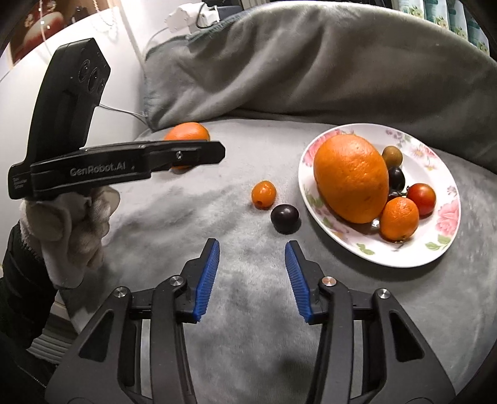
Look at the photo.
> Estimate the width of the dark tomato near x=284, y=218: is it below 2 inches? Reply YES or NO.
YES
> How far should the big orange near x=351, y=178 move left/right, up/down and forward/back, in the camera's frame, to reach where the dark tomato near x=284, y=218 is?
Left by 1.5 inches; down by 1.2 inches; forward by 1.8 inches
